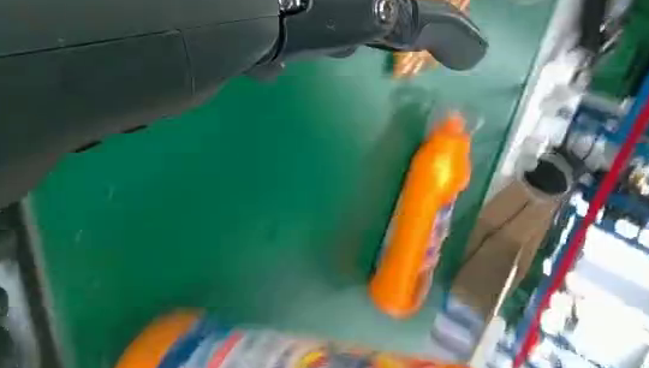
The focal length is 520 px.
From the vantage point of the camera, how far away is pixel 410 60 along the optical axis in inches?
19.86

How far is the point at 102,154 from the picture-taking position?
0.298 meters

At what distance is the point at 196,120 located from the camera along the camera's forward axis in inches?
13.36

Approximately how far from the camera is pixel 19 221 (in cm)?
27.6

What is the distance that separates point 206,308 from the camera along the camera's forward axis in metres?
0.444
